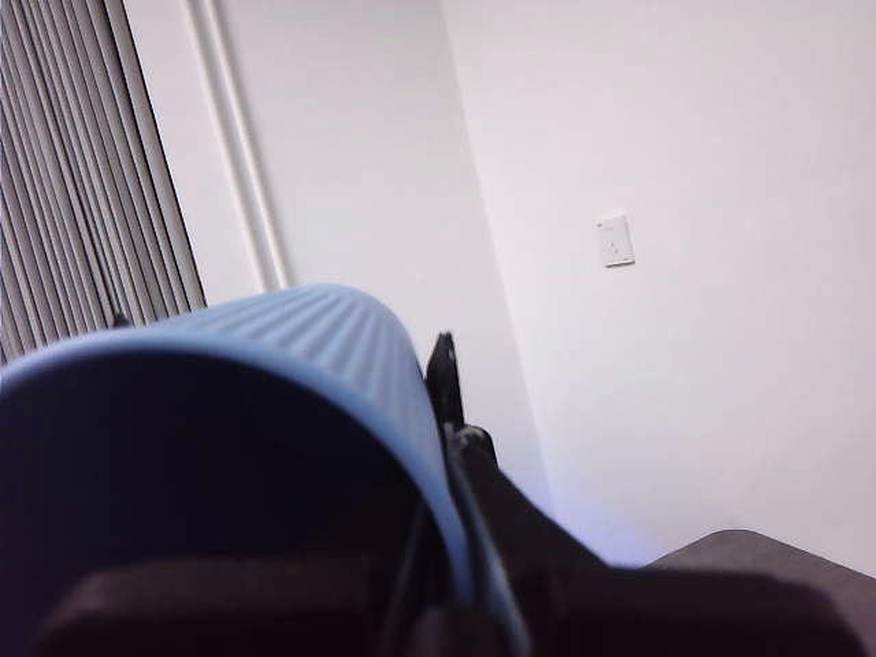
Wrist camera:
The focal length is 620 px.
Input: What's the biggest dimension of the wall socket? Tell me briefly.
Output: Best guess, 0.09 m.
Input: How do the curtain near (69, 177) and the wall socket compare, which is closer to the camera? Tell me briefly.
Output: Pretty sure it's the wall socket.
